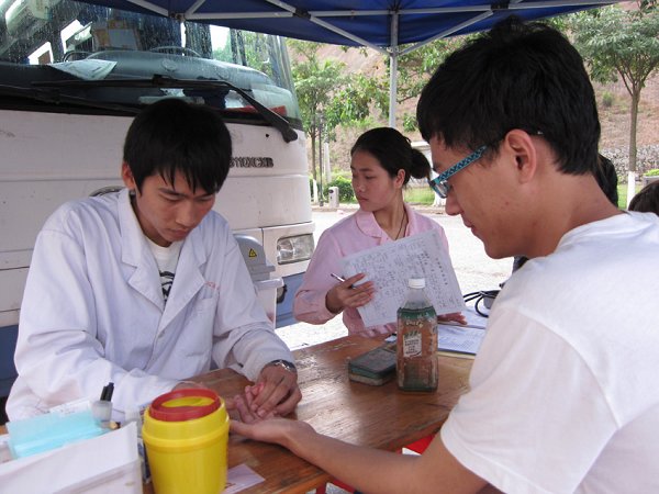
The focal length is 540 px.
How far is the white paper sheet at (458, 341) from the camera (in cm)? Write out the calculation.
Opposite edges: (438, 329), (484, 334)
True size ~ 16.7 cm
Size in the image = sqrt((484 - 438)**2 + (334 - 329)**2) = 46 px
Distance = focal length * true size / size in the image = 540 * 16.7 / 46 = 196.0 cm
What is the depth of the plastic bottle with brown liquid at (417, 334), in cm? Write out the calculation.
Opposite edges: (417, 276), (417, 392)
True size ~ 30.7 cm
Size in the image = 392 - 276 = 116 px
Distance = focal length * true size / size in the image = 540 * 30.7 / 116 = 142.9 cm
